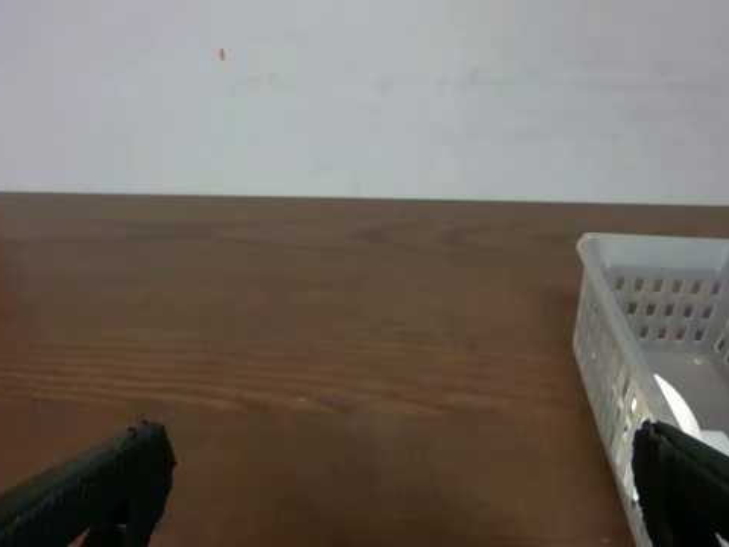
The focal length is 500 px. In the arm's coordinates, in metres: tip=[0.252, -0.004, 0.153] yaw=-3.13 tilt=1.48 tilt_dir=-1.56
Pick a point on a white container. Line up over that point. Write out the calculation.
White container: pixel (728, 365)
Spot straight below the gripper: below the image
Error right in the image ≈ 0.240 m
Error up in the image ≈ 0.203 m
Image right, in the arm's axes = (cos(yaw), sin(yaw)) = (cos(-3.13), sin(-3.13)) = (-1.000, -0.012)
Image up, in the arm's axes = (-sin(yaw), cos(yaw)) = (0.012, -1.000)
Move = error right × image right + error up × image up = 0.240 × (-1.000, -0.012) + 0.203 × (0.012, -1.000) = (-0.238, -0.206) m
New position = tip + move = (0.252, -0.004) + (-0.238, -0.206) = (0.014, -0.210) m
Distance to move = √((-0.238)² + (-0.206)²) = 0.315 m
Lined up before the move (within 0.02 m)? 0.315 ≥ 0.02, so no
